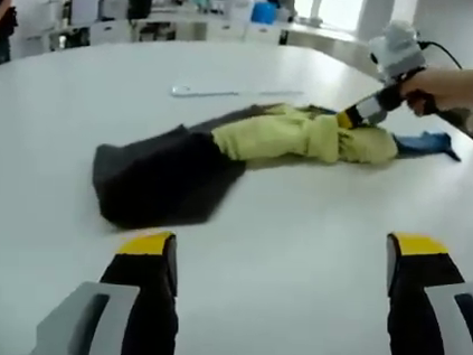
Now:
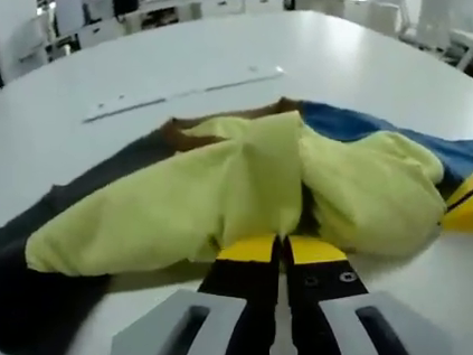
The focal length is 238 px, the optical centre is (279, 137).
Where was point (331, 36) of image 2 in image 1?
[330, 73]
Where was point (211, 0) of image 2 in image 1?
[217, 22]
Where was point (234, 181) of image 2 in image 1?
[317, 122]
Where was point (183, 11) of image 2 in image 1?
[185, 27]
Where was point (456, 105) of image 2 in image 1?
[411, 124]
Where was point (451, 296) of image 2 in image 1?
[402, 188]
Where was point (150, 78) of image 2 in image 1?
[216, 80]
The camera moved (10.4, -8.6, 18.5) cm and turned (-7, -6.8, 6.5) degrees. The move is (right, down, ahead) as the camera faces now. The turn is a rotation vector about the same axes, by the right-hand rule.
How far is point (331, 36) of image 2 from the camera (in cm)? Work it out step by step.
Match in image 1: (330, 73)
Lens distortion: too large to triangulate
Depth ≈ 54.3 cm
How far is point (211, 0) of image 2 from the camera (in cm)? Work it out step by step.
Match in image 1: (217, 22)
Lens distortion: too large to triangulate
Depth ≈ 182.5 cm
